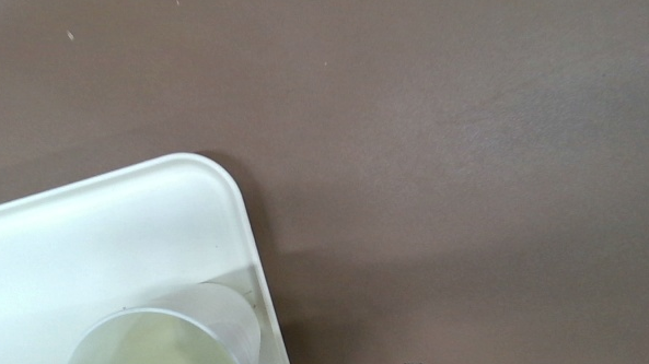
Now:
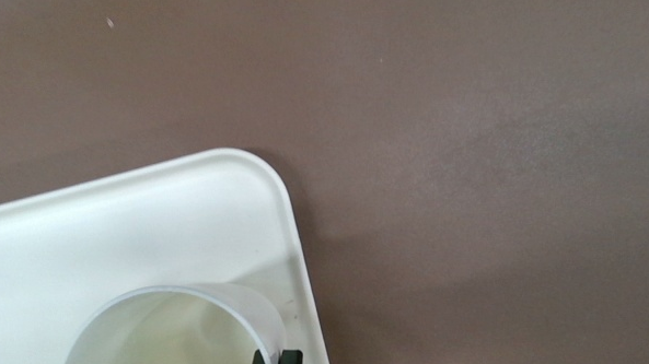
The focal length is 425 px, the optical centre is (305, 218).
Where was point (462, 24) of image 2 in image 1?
[400, 27]
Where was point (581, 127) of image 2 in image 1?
[515, 121]
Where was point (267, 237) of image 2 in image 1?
[224, 234]
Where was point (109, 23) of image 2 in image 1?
[70, 36]
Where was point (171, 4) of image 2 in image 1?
[126, 17]
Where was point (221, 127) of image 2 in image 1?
[179, 132]
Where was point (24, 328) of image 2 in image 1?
[8, 323]
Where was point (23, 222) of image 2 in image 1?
[0, 226]
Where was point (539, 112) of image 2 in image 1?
[475, 108]
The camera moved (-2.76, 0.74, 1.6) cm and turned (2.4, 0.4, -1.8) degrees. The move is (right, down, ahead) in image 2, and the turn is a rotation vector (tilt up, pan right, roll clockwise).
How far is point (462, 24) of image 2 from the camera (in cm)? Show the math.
Match in image 1: (400, 27)
Lens distortion: small
Without the rotation = (400, 27) rotated by (-2.4, -0.4, 1.8) degrees = (401, 51)
Disparity in x = 401 - 462 = -61 px
Pixels from centre = 401 - 305 = 96 px
Depth = (focal length * move right - pixels from centre * move ahead) / disparity = (425 * (-2.76) - 96 * 1.6) / (-61) = (-1173 - 153.6) / (-61) = -1326.6 / (-61) = 21.7 cm
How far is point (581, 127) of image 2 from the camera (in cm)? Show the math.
Match in image 1: (515, 121)
Lens distortion: small
Without the rotation = (515, 121) rotated by (-2.4, -0.4, 1.8) degrees = (512, 146)
Disparity in x = 512 - 581 = -69 px
Pixels from centre = 512 - 305 = 207 px
Depth = (focal length * move right - pixels from centre * move ahead) / disparity = (425 * (-2.76) - 207 * 1.6) / (-69) = (-1173 - 331.2) / (-69) = -1504.2 / (-69) = 21.8 cm
